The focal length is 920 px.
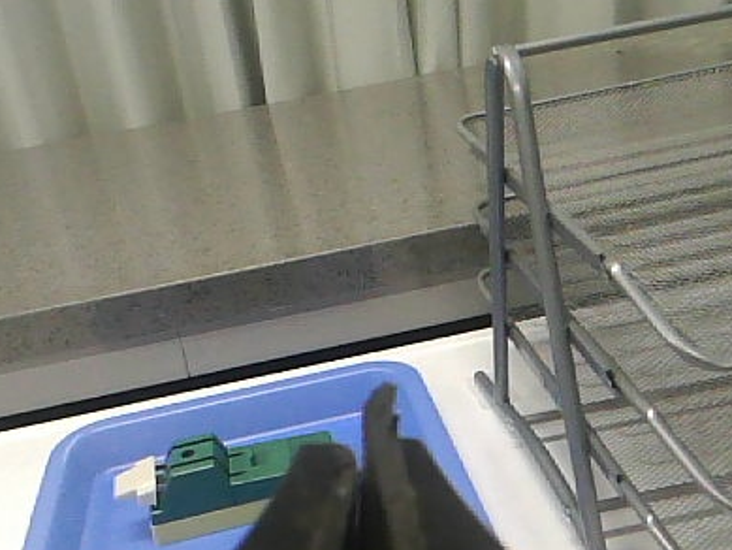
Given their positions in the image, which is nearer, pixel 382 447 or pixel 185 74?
pixel 382 447

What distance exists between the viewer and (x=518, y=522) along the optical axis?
1.782 ft

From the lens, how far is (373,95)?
1.247 m

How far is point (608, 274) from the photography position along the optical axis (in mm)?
395

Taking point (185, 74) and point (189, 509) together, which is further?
point (185, 74)

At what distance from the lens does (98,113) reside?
129.2 cm

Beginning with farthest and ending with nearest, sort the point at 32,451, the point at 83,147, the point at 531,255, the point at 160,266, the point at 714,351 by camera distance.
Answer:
1. the point at 83,147
2. the point at 160,266
3. the point at 32,451
4. the point at 531,255
5. the point at 714,351

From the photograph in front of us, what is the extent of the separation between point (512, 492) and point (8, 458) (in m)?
0.380

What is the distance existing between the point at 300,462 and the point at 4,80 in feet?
4.094

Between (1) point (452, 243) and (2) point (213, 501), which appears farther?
(1) point (452, 243)

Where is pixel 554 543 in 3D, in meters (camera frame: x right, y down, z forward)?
(0.106, 0.151, 0.521)

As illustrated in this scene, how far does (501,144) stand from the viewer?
517mm

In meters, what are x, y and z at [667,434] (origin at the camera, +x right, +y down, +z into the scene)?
(0.124, 0.065, 0.381)

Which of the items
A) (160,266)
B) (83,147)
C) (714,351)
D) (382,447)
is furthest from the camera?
(83,147)

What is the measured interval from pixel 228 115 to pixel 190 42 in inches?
4.32

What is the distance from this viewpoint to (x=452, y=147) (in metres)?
0.947

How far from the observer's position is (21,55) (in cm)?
121.8

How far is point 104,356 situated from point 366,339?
211mm

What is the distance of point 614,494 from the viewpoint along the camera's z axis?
53.8 cm

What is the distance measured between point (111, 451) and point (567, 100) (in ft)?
1.341

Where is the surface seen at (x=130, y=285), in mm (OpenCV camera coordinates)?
(-186, 8, 726)

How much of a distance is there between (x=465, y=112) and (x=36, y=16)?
589mm

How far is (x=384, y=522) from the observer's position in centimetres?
9.3
